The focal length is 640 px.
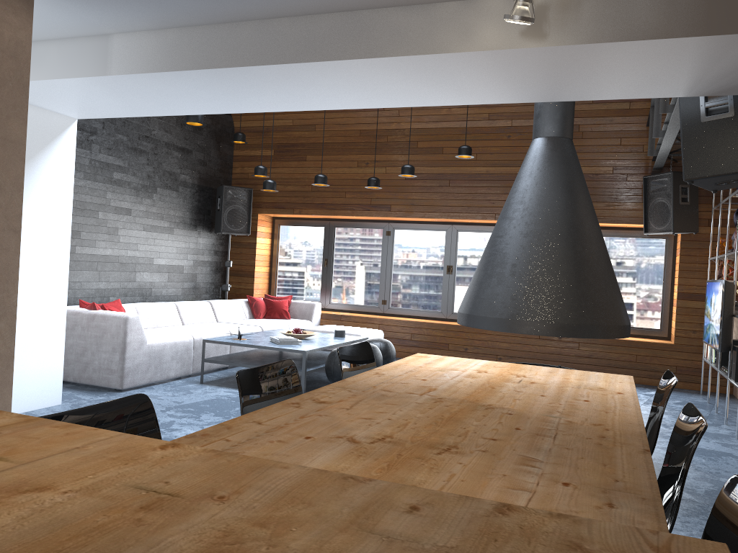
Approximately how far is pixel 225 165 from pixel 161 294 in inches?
91.8

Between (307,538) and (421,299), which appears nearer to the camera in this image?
(307,538)

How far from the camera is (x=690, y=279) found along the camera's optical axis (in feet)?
25.1

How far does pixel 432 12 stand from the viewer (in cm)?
305

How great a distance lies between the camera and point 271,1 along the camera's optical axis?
3142 millimetres

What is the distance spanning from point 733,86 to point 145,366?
16.4 feet

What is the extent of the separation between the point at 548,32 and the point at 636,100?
5.58 meters

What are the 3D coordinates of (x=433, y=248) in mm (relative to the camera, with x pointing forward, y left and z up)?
(9250, -934, 393)

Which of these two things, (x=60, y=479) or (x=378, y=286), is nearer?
(x=60, y=479)

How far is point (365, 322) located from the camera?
911 centimetres

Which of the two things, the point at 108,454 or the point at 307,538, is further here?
the point at 108,454

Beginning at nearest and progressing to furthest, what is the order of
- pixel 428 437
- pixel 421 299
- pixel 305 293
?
1. pixel 428 437
2. pixel 421 299
3. pixel 305 293

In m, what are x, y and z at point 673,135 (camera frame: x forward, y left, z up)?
(5.72, -2.72, 1.26)

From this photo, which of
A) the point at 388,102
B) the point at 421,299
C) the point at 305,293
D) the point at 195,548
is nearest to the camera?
the point at 195,548

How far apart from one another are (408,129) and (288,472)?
331 inches

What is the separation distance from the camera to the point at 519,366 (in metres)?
3.47

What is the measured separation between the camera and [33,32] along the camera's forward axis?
3782mm

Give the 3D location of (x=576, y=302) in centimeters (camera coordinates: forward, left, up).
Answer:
(406, -132, -18)

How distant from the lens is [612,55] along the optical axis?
115 inches

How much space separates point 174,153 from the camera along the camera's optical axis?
859 centimetres

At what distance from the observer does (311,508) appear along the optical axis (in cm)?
72

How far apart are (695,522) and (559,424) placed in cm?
175

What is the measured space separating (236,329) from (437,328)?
2.85 meters
